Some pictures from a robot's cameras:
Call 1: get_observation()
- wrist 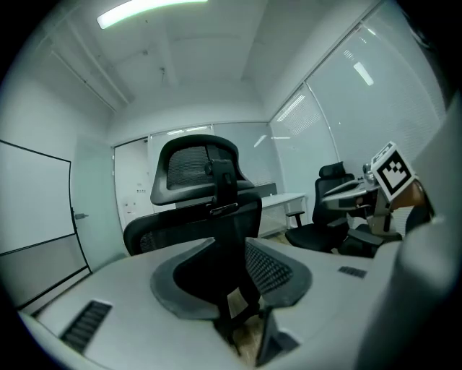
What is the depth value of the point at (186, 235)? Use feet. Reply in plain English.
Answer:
Measured from the camera, the point at (186, 235) is 0.9 ft away.
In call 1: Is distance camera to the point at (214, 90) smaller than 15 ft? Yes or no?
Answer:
yes
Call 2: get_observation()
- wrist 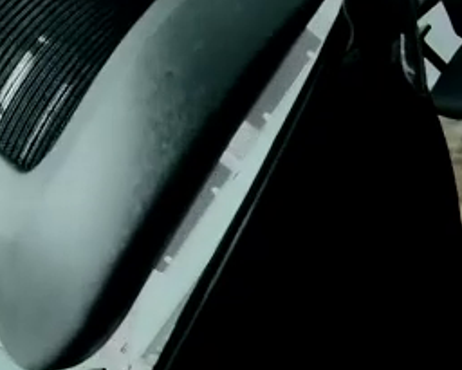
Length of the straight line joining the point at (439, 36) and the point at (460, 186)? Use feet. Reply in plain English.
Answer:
The point at (439, 36) and the point at (460, 186) sit about 3.1 ft from each other.
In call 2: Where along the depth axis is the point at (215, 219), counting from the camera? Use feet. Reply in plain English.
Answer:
The point at (215, 219) lies at roughly 5.2 ft from the camera.
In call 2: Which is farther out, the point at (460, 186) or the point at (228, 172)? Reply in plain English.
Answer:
Of the two, the point at (460, 186) and the point at (228, 172), the farther is the point at (228, 172).
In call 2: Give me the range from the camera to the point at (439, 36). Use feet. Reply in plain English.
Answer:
The point at (439, 36) lies at roughly 4.6 ft from the camera.
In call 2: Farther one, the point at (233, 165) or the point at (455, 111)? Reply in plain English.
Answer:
Looking at the point at (233, 165) and the point at (455, 111), the one further back is the point at (233, 165).
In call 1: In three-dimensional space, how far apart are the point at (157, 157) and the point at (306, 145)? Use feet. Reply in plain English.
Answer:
The distance from the point at (157, 157) to the point at (306, 145) is 8.7 ft.
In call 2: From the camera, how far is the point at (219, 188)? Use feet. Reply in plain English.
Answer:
The z-distance from the camera to the point at (219, 188) is 5.9 ft.
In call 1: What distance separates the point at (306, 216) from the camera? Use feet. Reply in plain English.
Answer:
The picture puts the point at (306, 216) at a depth of 5.5 ft.
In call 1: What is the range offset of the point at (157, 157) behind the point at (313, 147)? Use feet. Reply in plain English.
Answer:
Along the optical axis, the point at (157, 157) is offset behind the point at (313, 147) by 1.5 ft.
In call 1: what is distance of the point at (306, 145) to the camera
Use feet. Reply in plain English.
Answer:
As far as I can tell, the point at (306, 145) is 4.9 ft from the camera.
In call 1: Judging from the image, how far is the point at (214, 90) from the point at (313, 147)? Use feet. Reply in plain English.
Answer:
Taking depth into account, the point at (214, 90) and the point at (313, 147) are 8.0 ft apart.
